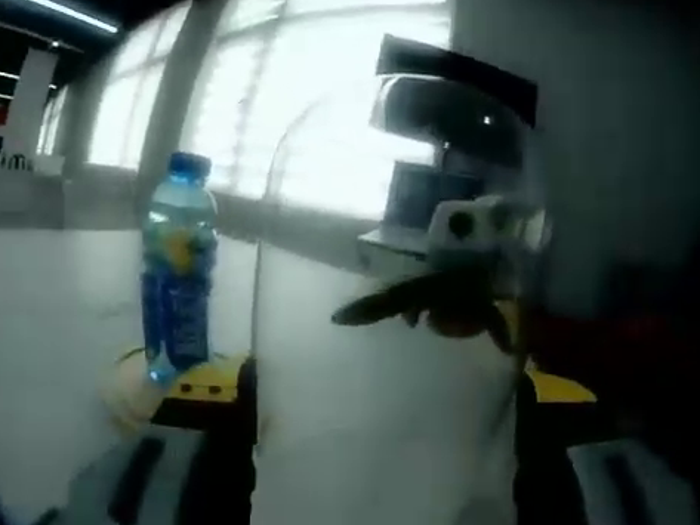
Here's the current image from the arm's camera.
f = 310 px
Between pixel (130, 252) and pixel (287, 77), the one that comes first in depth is pixel (130, 252).
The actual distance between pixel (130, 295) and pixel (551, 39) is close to 176.4 centimeters.
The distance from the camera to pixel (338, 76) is 143.8 centimeters.
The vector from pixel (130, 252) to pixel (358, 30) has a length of 154.8 centimeters.
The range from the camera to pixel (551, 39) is 94.6 centimeters.
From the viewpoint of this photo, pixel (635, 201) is 83.9 centimeters away.
